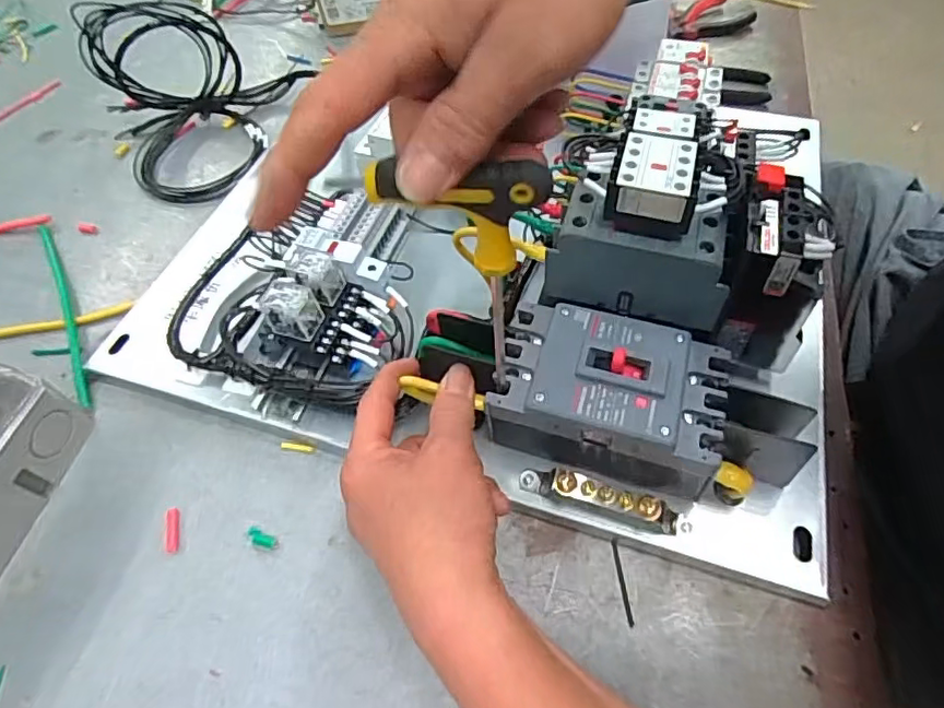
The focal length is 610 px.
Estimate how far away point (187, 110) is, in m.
0.517
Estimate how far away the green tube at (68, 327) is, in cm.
49.3
